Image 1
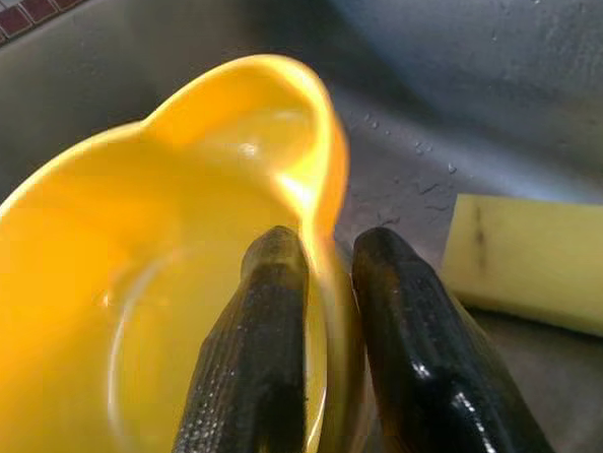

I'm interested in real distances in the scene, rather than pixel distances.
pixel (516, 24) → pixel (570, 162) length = 7.7 cm
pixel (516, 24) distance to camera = 19.0 cm
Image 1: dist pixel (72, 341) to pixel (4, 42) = 23.4 cm
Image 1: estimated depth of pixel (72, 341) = 15.4 cm
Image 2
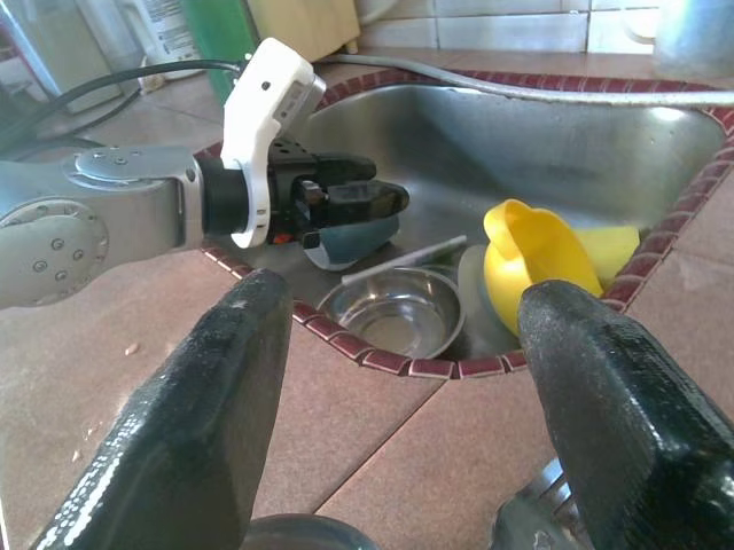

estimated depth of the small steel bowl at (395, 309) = 45.0 cm
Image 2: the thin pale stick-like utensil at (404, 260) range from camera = 51.6 cm
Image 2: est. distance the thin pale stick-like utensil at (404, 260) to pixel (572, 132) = 21.0 cm
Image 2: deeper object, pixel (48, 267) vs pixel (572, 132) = pixel (572, 132)
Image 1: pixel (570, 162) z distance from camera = 21.4 cm
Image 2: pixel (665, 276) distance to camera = 20.7 cm
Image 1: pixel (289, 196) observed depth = 12.9 cm
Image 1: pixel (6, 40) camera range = 27.3 cm
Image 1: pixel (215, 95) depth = 12.0 cm
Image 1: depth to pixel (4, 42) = 27.2 cm
